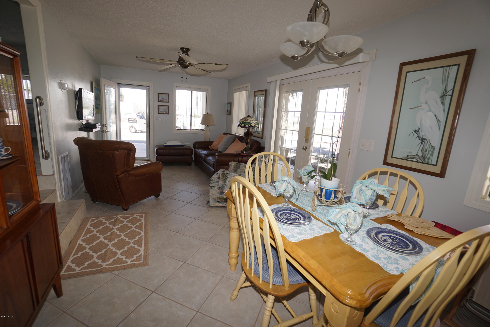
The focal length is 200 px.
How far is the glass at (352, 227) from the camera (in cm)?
111.8
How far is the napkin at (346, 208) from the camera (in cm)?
105.5
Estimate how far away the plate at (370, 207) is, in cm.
167.4
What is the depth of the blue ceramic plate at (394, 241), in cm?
109.7
